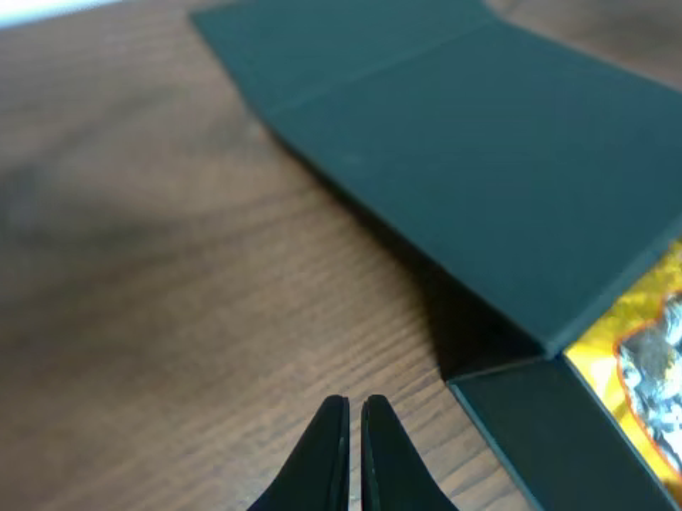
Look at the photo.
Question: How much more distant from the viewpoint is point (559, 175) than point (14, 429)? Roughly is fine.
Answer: roughly 47 millimetres

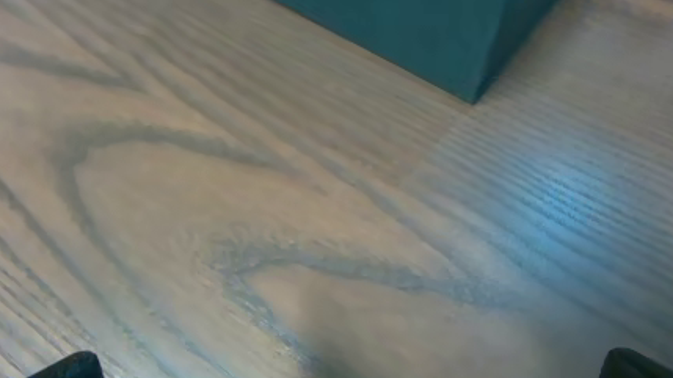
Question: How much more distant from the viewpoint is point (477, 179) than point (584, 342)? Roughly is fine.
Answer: roughly 36 millimetres

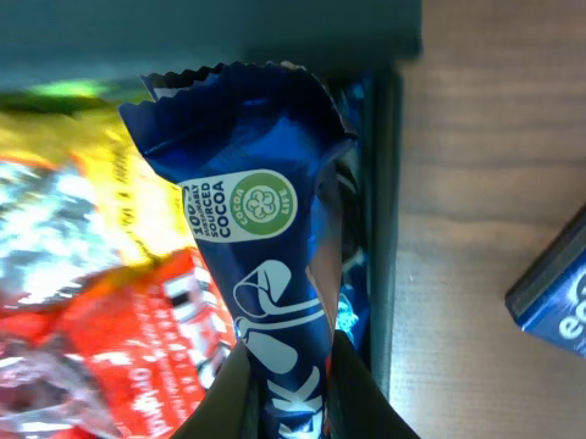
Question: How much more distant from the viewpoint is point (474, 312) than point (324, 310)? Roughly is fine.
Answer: roughly 136 millimetres

